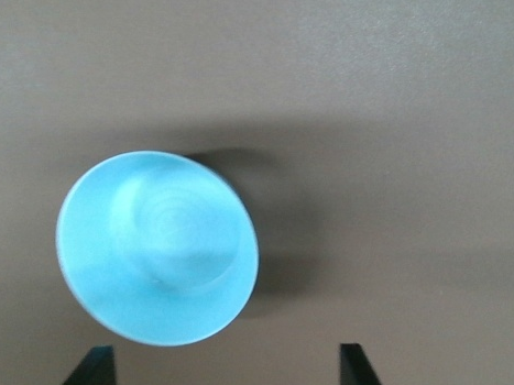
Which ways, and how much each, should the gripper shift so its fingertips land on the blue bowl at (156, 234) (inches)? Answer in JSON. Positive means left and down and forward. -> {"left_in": 2.2, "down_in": -0.9, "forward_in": 5.2}
